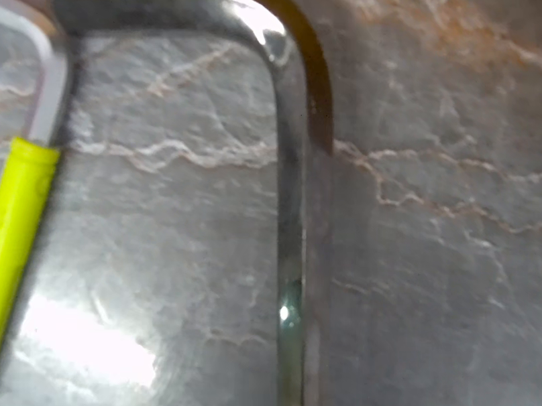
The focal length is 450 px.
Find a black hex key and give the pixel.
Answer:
[292, 227]

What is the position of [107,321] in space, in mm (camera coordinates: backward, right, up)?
(-98, -35, -24)

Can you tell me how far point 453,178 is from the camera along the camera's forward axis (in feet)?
0.32

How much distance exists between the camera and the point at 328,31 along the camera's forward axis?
0.09 m

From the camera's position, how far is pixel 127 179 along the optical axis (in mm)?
95

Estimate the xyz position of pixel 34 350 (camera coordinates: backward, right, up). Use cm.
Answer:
(-9.9, -5.1, -3.0)

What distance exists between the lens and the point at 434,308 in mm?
99

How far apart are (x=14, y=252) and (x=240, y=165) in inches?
1.87

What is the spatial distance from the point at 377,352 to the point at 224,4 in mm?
75

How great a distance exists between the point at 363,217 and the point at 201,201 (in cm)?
3.5

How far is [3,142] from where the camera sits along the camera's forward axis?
95 millimetres

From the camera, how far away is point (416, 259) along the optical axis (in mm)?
98

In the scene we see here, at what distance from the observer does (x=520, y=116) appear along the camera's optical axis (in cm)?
9.5

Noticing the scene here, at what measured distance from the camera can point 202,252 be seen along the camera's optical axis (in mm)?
97

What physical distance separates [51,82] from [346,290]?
0.07m
